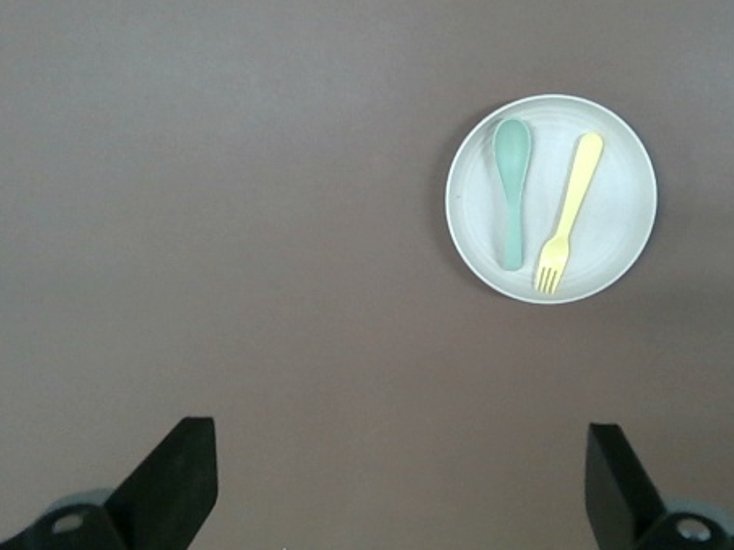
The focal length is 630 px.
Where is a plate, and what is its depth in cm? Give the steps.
Pixel: (619, 210)
Edges: (445, 198), (656, 198)
Size in pixels = 656 - 445 = 211 px
Actual size: about 20.1 cm
Depth = focal length * actual size / size in pixels = 630 * 20.1 / 211 = 60.0 cm
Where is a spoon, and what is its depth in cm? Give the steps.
Pixel: (510, 133)
Edges: (512, 119), (512, 270)
Size in pixels = 270 - 119 = 151 px
Actual size: about 14.7 cm
Depth = focal length * actual size / size in pixels = 630 * 14.7 / 151 = 61.3 cm
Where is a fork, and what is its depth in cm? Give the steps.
Pixel: (554, 255)
Edges: (542, 290), (595, 133)
Size in pixels = sqrt((595 - 542)^2 + (290 - 133)^2) = 166 px
Actual size: about 16.0 cm
Depth = focal length * actual size / size in pixels = 630 * 16.0 / 166 = 60.7 cm
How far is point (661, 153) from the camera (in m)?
0.611
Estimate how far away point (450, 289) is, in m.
0.633
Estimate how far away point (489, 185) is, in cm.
61.4
